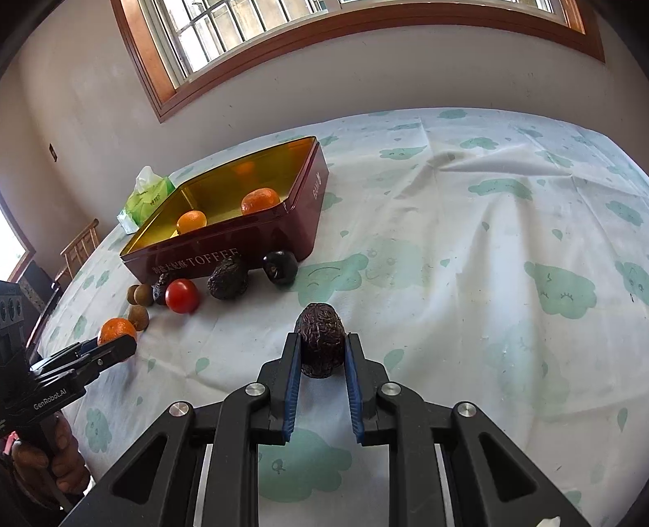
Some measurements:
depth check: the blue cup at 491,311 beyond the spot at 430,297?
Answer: not visible
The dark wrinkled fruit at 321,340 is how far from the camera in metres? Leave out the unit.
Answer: 0.112
